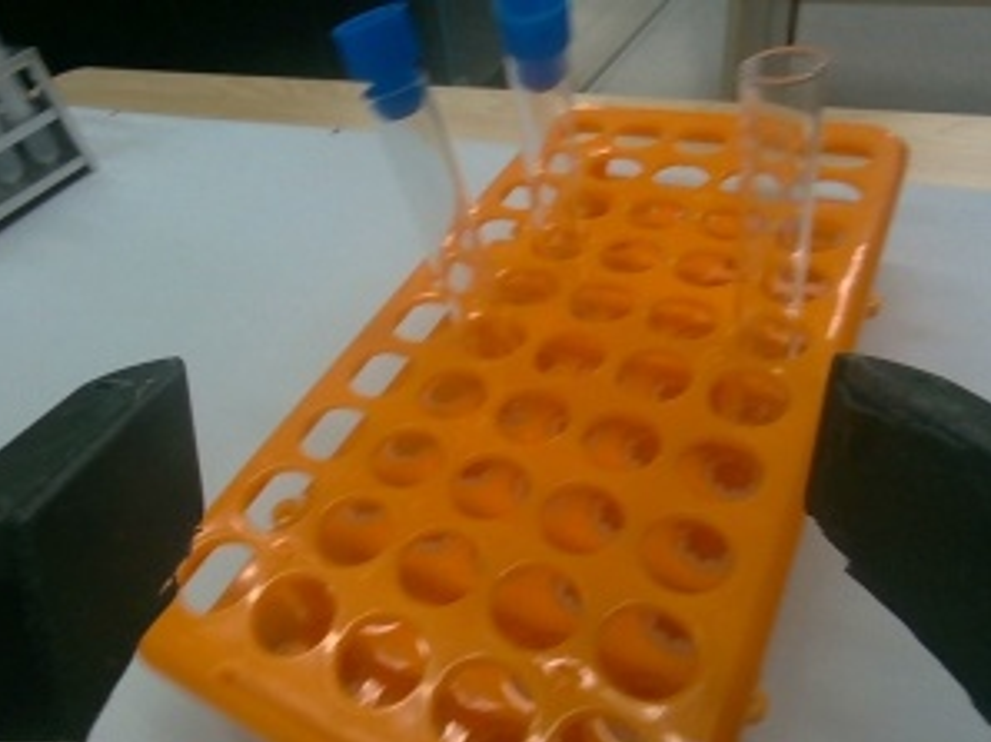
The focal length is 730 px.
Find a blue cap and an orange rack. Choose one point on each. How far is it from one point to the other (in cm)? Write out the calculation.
Blue cap: pixel (377, 38), depth ≈ 14.9 cm
Orange rack: pixel (493, 540), depth ≈ 15.4 cm
Offset across the image ≈ 10.7 cm
Depth offset = 15.4 − 14.9 = 0.5 cm
Straight-line distance = √(offset across the image² + depth offset²) = √(10.7² + 0.5²) = 10.7 cm
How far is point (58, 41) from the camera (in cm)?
118.5
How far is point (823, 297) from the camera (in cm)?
18.6
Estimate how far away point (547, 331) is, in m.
0.20
